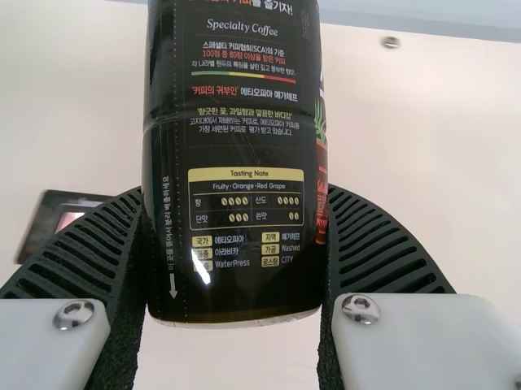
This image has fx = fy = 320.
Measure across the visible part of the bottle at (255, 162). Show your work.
Real span: about 5.6 cm
Opposite edges: (142, 162), (326, 162)
Apparent span = 326 - 142 = 184 px
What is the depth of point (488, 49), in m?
0.292
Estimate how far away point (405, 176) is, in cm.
23.1
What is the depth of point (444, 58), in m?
0.285
